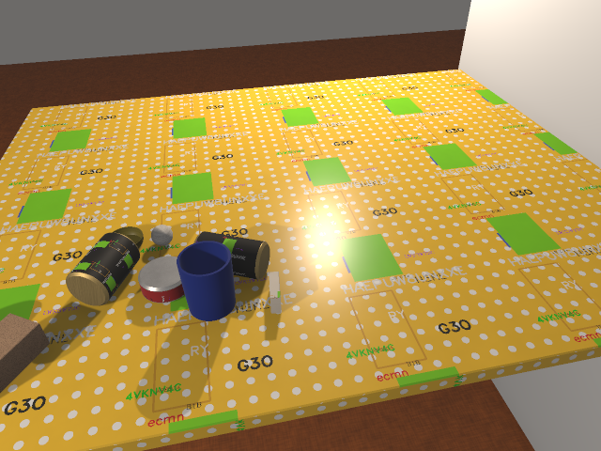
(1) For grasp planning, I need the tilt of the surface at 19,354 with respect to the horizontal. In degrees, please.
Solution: 90
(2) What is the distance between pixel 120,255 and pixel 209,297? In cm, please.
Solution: 18.7
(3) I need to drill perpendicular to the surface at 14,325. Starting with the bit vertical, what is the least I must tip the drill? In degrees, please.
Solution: 0
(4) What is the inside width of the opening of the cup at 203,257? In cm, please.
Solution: 7.4
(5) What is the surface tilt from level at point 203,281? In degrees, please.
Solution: 90
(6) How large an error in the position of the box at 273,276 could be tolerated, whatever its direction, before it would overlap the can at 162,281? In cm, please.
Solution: 13.4
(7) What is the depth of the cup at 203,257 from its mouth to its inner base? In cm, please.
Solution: 9.3
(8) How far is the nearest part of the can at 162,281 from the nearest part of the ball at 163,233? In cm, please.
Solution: 5.8
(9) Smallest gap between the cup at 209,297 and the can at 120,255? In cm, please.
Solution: 11.3
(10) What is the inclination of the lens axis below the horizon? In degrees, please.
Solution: 38
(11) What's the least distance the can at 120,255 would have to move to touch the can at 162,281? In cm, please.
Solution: 2.1
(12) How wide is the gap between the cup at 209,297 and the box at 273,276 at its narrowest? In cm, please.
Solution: 5.6
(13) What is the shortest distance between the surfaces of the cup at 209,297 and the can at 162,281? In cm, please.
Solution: 1.1
